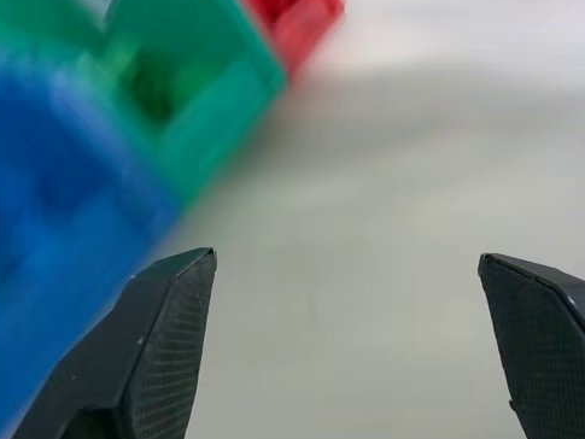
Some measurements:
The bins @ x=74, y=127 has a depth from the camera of 0.180 metres.
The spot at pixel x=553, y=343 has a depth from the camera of 0.071 metres.
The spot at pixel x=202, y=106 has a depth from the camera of 0.224 metres.
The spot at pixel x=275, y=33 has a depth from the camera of 0.280 metres.
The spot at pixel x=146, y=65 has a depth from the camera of 0.304 metres.
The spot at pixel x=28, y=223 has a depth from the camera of 0.198 metres.
